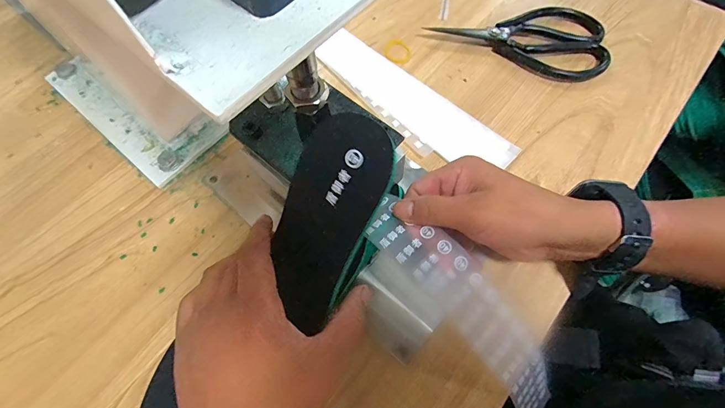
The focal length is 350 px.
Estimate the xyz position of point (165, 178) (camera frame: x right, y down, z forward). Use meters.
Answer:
(-0.184, -0.024, 0.330)

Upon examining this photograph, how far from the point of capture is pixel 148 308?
0.28 meters

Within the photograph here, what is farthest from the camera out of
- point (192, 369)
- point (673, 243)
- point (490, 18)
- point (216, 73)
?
point (490, 18)

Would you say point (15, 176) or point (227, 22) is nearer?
point (227, 22)

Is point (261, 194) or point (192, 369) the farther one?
point (261, 194)

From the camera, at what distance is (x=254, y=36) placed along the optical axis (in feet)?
0.38

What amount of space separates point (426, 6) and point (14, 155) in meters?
0.46

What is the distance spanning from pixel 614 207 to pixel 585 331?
0.27 metres

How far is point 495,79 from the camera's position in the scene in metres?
0.38

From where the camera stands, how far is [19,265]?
0.30 m

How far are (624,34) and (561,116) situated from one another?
14.0 cm

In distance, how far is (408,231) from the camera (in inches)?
10.18

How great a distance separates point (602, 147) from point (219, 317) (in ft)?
1.17

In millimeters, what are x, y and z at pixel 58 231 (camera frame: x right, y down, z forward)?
(-270, 25, 315)

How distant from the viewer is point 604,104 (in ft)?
1.17

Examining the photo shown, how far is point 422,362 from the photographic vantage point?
0.26 meters

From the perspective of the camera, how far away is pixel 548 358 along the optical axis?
435mm

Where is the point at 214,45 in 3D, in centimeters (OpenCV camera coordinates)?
(-4.9, -5.2, 11.6)

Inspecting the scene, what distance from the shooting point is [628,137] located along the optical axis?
0.34m

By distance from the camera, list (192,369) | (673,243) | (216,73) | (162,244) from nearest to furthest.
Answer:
(216,73), (192,369), (673,243), (162,244)

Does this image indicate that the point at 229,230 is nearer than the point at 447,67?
Yes

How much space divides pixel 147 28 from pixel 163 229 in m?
0.23

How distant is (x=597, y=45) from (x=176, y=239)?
460 mm
